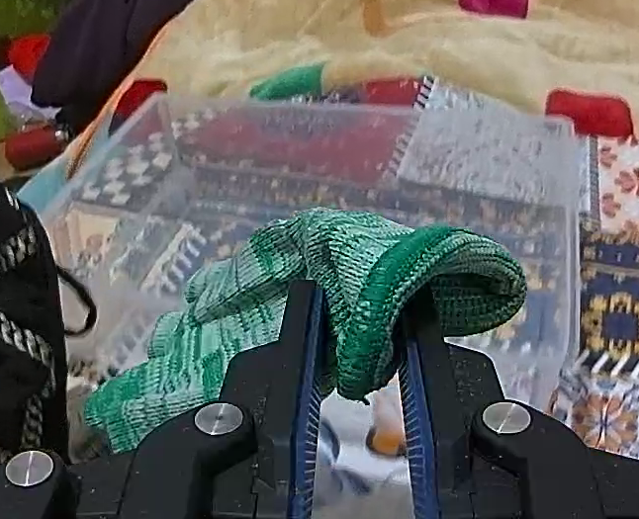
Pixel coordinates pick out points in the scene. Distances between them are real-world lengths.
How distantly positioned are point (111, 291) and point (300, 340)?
28.4 cm

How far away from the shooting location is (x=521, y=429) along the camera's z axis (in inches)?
2.99

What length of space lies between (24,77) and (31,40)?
9.1 cm

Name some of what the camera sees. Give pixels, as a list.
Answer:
- clear plastic bin (370,151)
- green knitted glove (338,299)

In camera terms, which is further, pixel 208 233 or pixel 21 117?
pixel 21 117

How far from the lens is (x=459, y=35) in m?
0.60

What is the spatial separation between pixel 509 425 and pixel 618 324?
0.797 feet

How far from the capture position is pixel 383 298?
100mm

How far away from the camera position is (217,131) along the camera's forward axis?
0.49m

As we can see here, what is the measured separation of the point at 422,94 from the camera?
509 millimetres

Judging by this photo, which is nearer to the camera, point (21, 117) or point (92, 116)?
point (92, 116)

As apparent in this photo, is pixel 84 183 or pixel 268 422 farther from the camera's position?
pixel 84 183

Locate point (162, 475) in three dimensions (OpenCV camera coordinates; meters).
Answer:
(-0.019, 0.027, 0.070)

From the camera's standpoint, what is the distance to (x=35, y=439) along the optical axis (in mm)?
181

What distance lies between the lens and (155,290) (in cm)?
35.1

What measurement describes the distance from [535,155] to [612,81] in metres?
0.21

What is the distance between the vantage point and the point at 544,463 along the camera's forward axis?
0.07 meters

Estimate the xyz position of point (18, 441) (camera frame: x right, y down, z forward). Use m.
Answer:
(-0.097, 0.062, 0.176)
